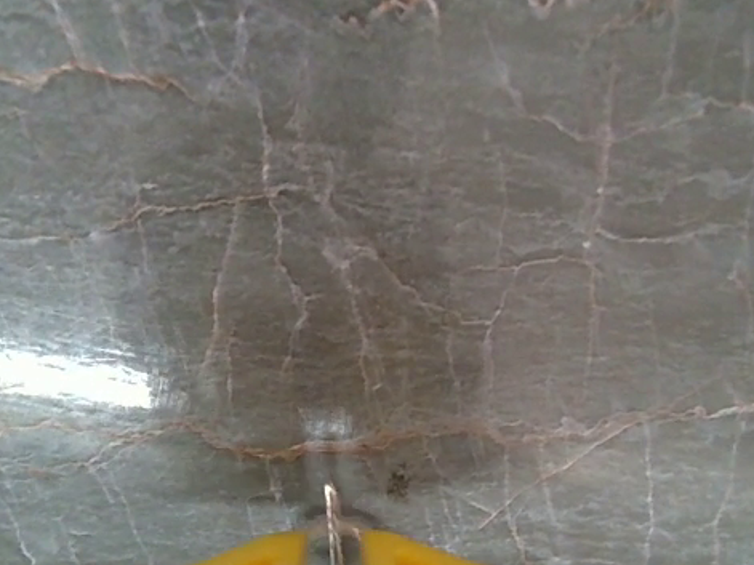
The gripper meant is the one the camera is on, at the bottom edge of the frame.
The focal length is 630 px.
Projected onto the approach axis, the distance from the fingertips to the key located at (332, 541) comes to 0.5 in.
